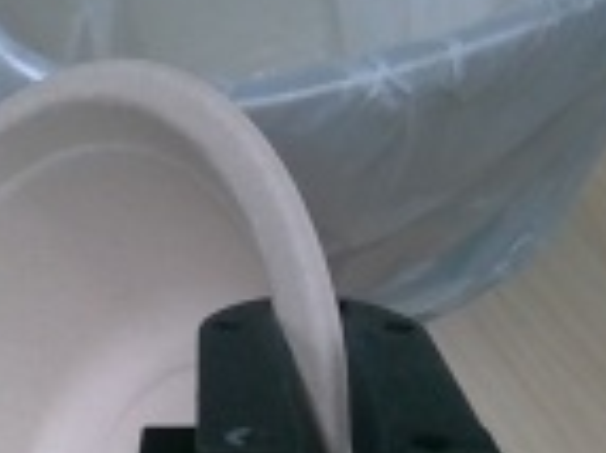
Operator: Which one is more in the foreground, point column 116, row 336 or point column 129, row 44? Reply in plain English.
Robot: Closer: point column 116, row 336
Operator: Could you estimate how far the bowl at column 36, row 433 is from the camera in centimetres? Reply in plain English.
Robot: Its depth is about 19 cm.
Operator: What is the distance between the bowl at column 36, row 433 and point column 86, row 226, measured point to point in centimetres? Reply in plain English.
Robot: Roughly 5 cm in a straight line.
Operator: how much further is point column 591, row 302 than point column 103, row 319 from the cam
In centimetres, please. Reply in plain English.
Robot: 30 cm, approximately.
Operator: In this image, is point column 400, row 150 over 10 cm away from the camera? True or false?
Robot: true
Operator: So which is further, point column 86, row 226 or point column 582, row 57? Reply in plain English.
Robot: point column 582, row 57
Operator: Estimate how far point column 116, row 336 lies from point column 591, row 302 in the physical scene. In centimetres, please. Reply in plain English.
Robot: Estimated: 35 cm.
